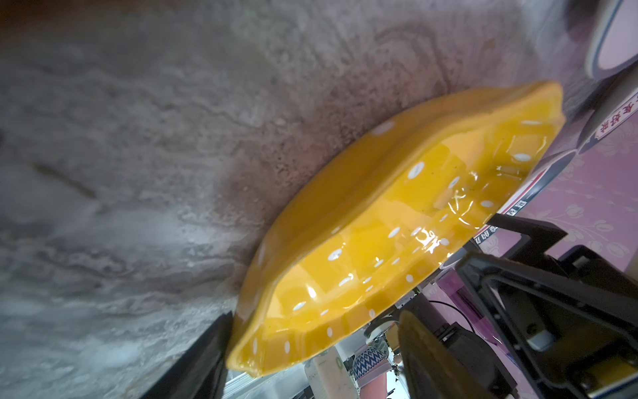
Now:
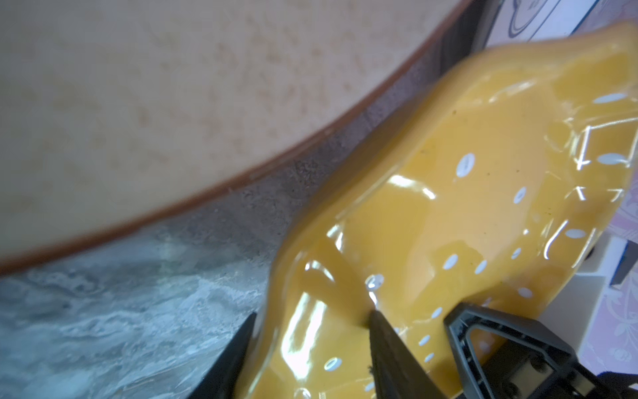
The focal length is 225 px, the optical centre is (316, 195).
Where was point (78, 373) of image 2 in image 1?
[126, 344]
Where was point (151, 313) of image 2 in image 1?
[187, 294]
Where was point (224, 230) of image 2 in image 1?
[257, 212]
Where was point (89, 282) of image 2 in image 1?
[116, 263]
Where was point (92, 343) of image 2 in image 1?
[133, 319]
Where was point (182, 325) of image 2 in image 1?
[222, 306]
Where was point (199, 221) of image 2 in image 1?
[227, 201]
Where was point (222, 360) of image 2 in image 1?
on the gripper
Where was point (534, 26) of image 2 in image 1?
out of view
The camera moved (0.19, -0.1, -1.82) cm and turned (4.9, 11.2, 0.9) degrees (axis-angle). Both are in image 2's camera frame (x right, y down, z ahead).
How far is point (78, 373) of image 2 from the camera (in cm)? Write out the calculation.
In image 1: (126, 344)
Lens distortion: small, but non-square pixels can throw off triangulation
Depth by eye ~ 8.4 cm
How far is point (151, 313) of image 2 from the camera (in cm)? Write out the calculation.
In image 1: (187, 294)
Lens distortion: small, but non-square pixels can throw off triangulation
Depth by eye ~ 8.9 cm
